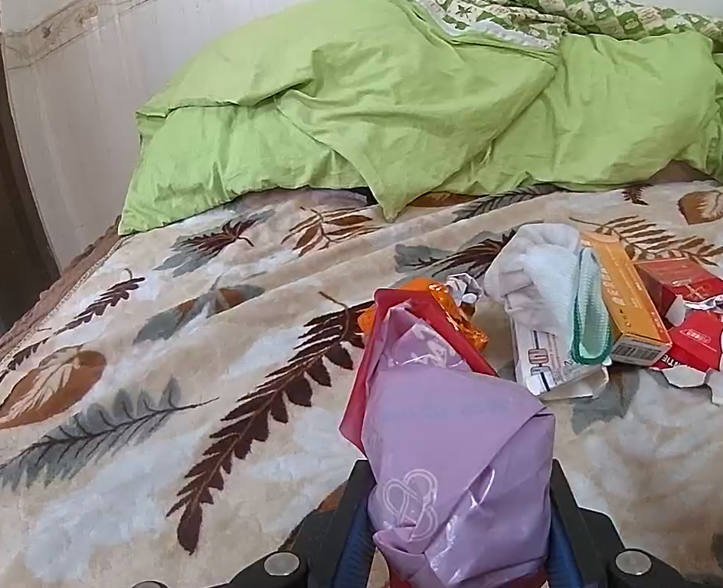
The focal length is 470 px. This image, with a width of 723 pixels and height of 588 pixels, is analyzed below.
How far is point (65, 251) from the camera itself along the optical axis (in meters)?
1.03

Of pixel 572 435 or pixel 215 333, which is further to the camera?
pixel 215 333

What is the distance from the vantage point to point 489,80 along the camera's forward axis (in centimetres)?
58.4

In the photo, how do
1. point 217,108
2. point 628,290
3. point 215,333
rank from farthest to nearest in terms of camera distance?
point 217,108
point 215,333
point 628,290

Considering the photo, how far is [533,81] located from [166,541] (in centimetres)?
65.7

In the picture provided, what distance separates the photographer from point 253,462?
0.804ft

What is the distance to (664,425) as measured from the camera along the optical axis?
0.679 feet

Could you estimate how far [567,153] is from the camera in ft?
1.92

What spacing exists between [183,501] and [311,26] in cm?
64.0

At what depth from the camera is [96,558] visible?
7.67 inches

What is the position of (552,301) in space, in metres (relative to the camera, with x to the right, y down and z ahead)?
(0.100, 0.003, 0.235)

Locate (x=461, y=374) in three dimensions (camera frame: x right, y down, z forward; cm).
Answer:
(2.2, 1.8, 10.3)

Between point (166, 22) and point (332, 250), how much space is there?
777 millimetres

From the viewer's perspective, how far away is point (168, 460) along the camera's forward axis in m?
0.26

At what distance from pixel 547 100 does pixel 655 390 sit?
50.3 cm

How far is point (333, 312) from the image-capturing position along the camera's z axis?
37.6 cm

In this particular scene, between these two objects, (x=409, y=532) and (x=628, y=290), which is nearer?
(x=409, y=532)

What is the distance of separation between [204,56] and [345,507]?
828mm

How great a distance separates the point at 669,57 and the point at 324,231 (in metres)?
0.59

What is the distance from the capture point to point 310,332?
0.35 metres

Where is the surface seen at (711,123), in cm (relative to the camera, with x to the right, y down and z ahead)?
(53.9, -30.0, 57.0)

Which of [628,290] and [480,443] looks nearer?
[480,443]

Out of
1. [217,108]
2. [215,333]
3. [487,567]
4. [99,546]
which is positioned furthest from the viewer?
[217,108]
